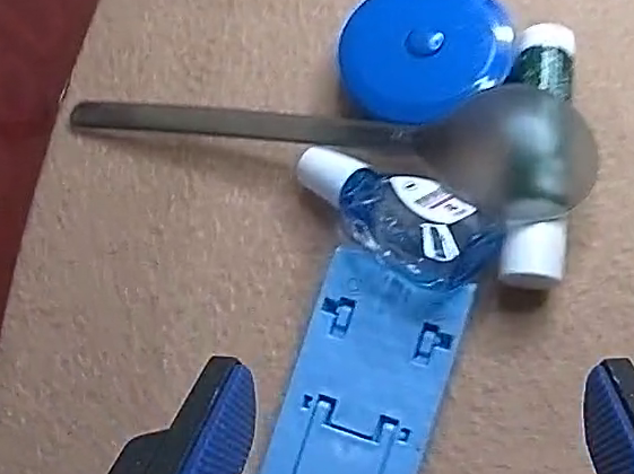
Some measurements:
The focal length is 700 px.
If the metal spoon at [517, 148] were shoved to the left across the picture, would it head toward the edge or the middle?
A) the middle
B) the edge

A) the middle

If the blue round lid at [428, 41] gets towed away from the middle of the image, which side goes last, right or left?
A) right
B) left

B) left

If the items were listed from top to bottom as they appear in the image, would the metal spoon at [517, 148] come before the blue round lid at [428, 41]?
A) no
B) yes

A) no

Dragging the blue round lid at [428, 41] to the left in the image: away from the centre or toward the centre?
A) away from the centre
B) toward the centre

B) toward the centre

